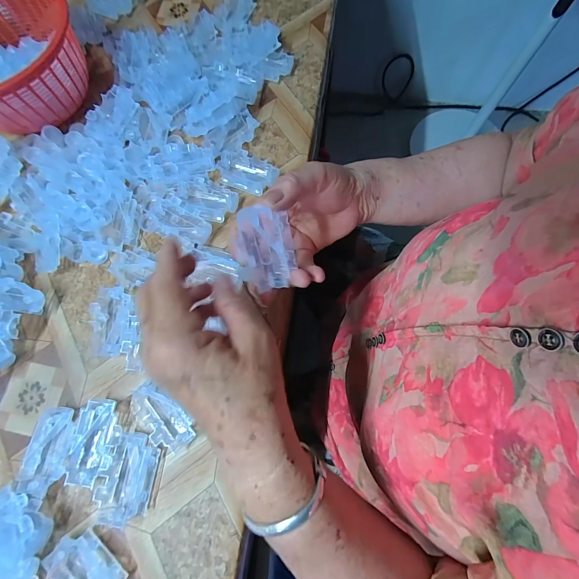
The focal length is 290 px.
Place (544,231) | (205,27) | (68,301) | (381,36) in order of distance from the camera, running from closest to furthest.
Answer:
1. (544,231)
2. (68,301)
3. (205,27)
4. (381,36)

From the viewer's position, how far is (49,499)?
258 millimetres

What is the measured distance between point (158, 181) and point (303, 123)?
0.617ft

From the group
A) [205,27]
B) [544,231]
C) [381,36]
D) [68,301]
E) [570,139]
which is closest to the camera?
[544,231]

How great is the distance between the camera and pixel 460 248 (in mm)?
228

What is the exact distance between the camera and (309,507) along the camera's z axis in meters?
0.17

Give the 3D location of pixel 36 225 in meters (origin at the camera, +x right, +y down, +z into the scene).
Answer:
(-0.279, -0.071, 0.323)

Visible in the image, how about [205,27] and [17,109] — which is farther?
[205,27]

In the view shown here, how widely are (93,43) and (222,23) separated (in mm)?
181

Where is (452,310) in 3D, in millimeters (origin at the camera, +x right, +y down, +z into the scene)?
(121, 15, 218)

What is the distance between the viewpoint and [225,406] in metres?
0.16

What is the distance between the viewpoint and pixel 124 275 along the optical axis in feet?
1.02

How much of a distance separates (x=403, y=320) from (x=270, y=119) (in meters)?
0.29

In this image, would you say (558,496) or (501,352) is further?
(501,352)

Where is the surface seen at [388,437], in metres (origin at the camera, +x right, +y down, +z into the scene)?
(0.076, 0.113, 0.223)

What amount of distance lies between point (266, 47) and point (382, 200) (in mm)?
270

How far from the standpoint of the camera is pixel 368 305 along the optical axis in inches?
13.56

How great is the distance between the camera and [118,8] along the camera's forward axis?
1.429ft

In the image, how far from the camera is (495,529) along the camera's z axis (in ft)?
0.48

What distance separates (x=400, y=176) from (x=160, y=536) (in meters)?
0.38

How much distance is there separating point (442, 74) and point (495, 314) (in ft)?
4.91

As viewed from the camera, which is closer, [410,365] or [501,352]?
[501,352]

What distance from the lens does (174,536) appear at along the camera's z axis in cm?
24.7
